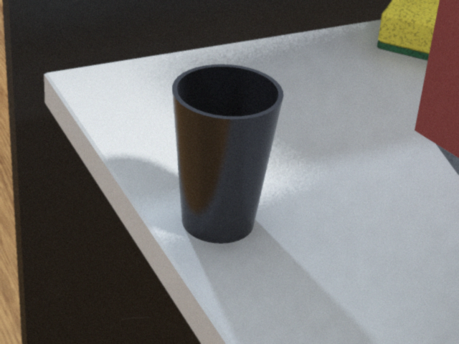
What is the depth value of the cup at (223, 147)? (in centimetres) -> 60.7 centimeters or so.
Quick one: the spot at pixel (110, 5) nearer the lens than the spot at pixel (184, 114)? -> no
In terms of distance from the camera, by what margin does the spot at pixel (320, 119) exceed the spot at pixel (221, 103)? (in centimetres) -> Roughly 13.3 centimeters farther from the camera.
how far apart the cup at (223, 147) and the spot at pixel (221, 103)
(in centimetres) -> Approximately 5.8 centimeters.
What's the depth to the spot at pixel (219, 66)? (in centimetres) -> The depth is 64.6 centimeters.
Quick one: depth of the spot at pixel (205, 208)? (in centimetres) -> Depth: 63.9 centimeters.
